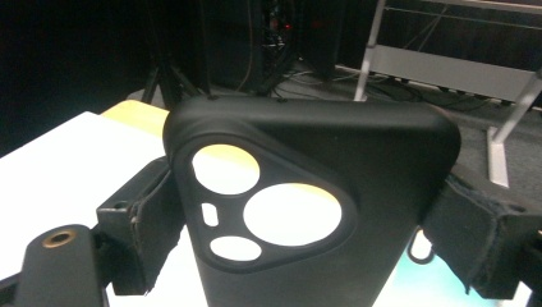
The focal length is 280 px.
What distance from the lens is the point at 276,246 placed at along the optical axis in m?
0.090

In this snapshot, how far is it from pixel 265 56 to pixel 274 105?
5.490 ft

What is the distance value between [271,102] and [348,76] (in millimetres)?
2038

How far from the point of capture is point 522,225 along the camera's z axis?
2.45 inches

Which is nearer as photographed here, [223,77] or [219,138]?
[219,138]

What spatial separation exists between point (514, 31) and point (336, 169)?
1.820 m

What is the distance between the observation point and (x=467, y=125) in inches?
62.24

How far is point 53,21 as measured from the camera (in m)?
1.042

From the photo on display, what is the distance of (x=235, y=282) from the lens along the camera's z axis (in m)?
0.099

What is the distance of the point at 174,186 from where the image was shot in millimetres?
85

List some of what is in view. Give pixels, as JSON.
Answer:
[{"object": "black phone case", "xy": [307, 192]}]

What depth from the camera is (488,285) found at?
0.221 feet

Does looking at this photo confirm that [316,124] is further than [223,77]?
No

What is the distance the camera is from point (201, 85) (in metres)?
1.525

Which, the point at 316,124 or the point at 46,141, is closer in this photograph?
the point at 316,124

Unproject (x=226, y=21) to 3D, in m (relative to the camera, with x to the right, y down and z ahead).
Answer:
(-0.213, -0.659, 1.375)

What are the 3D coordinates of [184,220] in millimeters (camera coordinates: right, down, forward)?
(-28, 22, 92)

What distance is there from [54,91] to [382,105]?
140.3 cm
